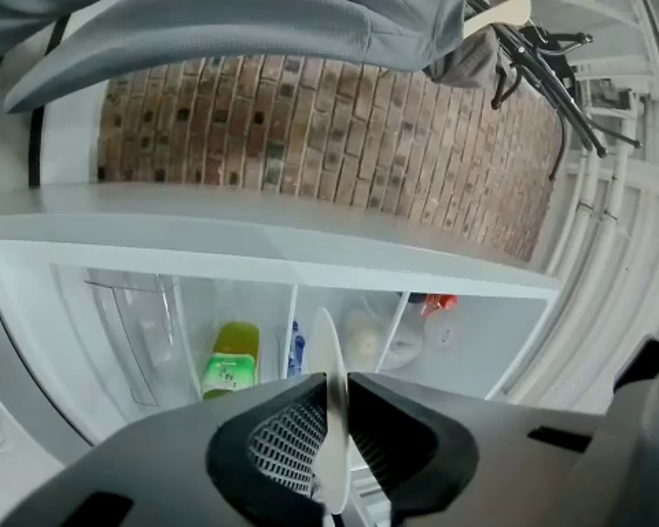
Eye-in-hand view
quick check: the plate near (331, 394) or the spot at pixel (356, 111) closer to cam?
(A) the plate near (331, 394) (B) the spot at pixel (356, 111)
(A) the plate near (331, 394)
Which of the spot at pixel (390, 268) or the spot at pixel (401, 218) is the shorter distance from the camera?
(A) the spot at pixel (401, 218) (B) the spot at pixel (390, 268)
(B) the spot at pixel (390, 268)
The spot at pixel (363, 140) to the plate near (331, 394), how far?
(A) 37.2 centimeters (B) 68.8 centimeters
(B) 68.8 centimeters
